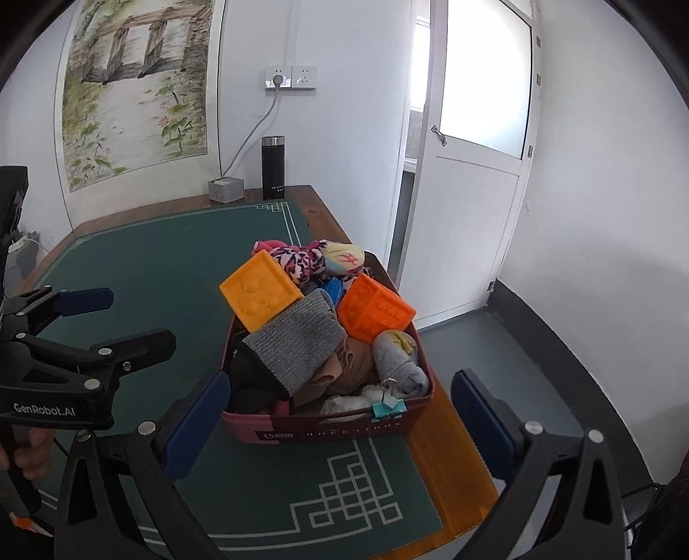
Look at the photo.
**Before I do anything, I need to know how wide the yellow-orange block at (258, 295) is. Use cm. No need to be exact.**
~6 cm

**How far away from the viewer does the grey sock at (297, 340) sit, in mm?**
~206 mm

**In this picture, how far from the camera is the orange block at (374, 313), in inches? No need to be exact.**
~10 in

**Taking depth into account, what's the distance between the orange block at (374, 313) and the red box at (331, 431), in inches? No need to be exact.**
~5 in

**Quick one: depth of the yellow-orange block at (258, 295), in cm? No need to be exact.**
~22 cm

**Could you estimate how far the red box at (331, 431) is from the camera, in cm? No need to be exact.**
~19 cm

